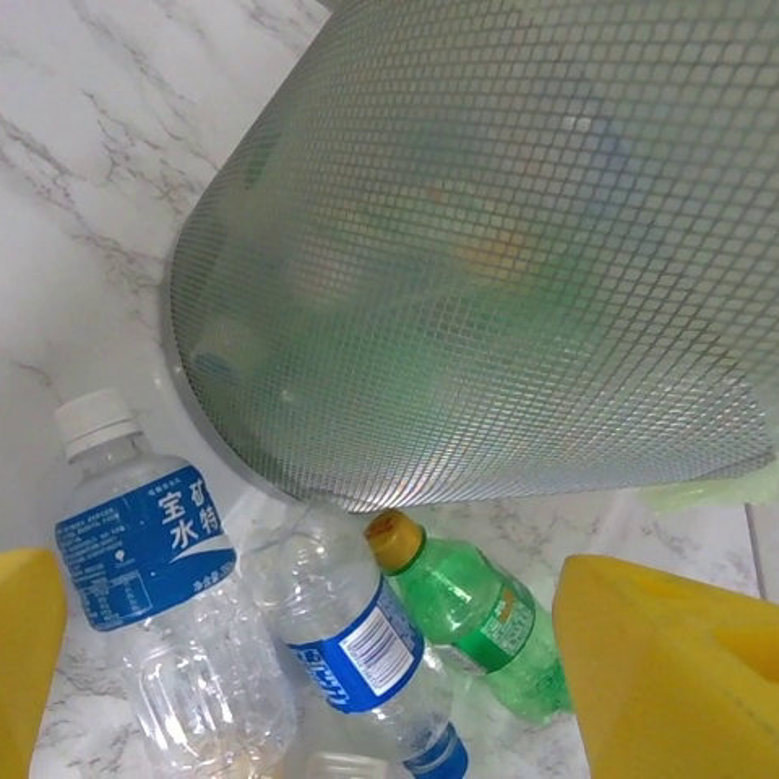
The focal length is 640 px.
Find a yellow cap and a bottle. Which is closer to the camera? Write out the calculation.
Yellow cap: at (393, 534), depth ≈ 32.8 cm
Bottle: at (145, 547), depth ≈ 23.5 cm
Comparison: 23.5 < 32.8
Answer: bottle
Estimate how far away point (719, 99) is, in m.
0.107
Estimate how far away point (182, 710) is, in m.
0.239
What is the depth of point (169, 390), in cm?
32.5
